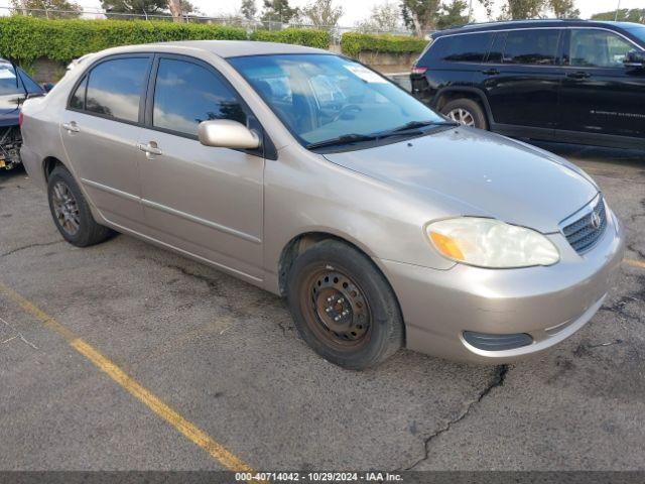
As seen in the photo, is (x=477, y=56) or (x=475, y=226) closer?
(x=475, y=226)

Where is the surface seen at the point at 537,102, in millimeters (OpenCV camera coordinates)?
(2844, -1845, 7344)

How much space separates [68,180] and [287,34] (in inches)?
923

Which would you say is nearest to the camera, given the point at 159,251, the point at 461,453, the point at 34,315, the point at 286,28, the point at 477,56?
the point at 461,453

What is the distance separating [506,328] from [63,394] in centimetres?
217

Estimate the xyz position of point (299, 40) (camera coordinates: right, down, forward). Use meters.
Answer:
(-1.09, -9.62, 26.59)

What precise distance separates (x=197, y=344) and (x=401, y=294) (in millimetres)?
1332

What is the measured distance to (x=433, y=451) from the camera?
240 centimetres

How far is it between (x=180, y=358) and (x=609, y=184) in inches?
212

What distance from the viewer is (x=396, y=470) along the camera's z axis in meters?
2.30

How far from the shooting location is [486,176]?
9.42ft

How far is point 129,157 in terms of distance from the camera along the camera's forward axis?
3.85 m

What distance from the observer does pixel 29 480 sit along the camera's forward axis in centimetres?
226

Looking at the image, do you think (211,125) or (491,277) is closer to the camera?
(491,277)

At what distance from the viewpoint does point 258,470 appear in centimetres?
230

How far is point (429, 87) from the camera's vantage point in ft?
27.8

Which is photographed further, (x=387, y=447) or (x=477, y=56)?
(x=477, y=56)

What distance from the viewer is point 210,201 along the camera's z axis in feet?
11.1

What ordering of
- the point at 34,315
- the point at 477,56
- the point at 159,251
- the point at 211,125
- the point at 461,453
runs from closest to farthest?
the point at 461,453, the point at 211,125, the point at 34,315, the point at 159,251, the point at 477,56

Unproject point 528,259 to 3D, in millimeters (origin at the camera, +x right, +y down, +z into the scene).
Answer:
(915, 78, 2467)

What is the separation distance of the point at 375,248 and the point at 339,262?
23 cm

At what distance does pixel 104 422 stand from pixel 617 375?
2560 millimetres

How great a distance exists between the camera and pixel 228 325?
346cm
